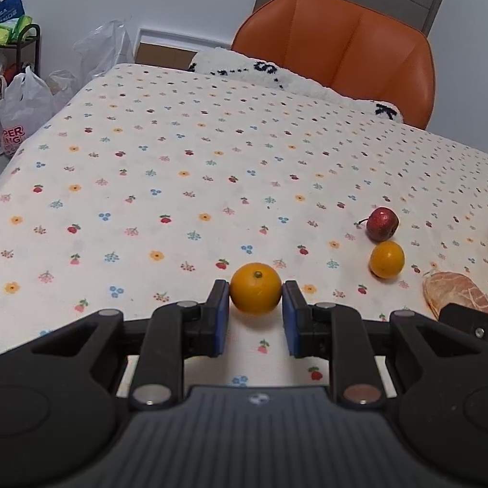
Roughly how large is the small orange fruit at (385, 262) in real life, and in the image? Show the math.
Actual size ~ 2.6 cm
Endpoints: (380, 278), (394, 241)
Size in the image = sqrt((394 - 380)**2 + (278 - 241)**2) = 40 px
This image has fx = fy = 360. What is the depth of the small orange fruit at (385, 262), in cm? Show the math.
Distance = focal length * actual size / size in the image = 360 * 2.6 / 40 = 23.4 cm
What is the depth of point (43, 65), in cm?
149.8
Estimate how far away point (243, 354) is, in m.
0.16
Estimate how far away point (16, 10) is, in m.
1.24
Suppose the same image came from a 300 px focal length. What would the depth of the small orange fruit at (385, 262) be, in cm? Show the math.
Distance = focal length * actual size / size in the image = 300 * 2.6 / 40 = 19.5 cm
